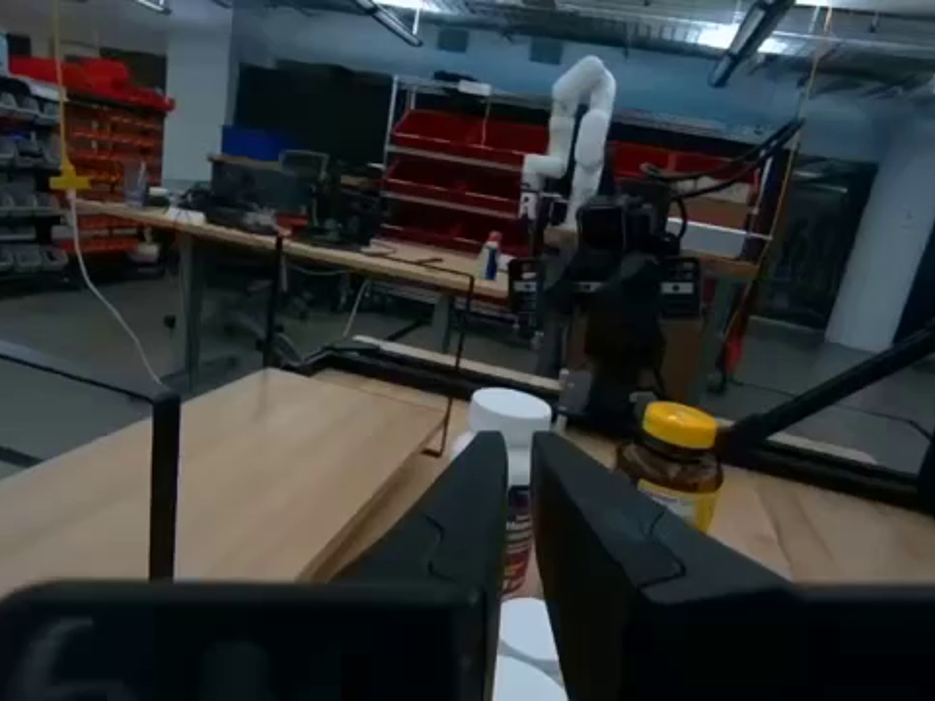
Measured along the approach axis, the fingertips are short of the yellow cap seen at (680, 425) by 27.2 centimeters.
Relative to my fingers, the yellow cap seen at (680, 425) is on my right.
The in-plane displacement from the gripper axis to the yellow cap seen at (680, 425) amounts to 12.5 centimeters right and 12.5 centimeters down.
